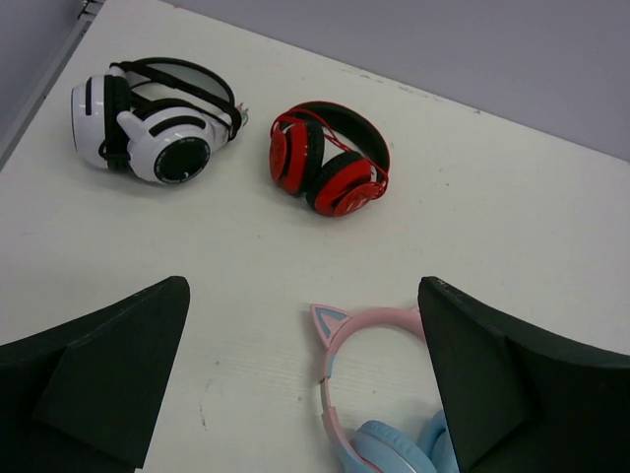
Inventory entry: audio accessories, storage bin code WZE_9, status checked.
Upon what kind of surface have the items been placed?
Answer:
They rest on a flat, off-white surface with a few small marks.
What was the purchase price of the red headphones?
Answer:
The photo cannot show that.
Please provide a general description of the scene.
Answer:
Three pairs of headphones lie on a pale surface: a white and black pair, a red and black pair, and a pink and light blue pair with a cat-ear shape on its band. Two dark gripper fingers enter from the lower left and lower right, and the one on the right partly hides the pink and blue pair. A plain grey area is visible beyond the edge of the surface.
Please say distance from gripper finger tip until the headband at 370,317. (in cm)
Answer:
Right now, the headband at 370,317 is 31.1 cm from the gripper tips.
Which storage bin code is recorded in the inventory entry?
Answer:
The recorded storage bin code is WZE_9.
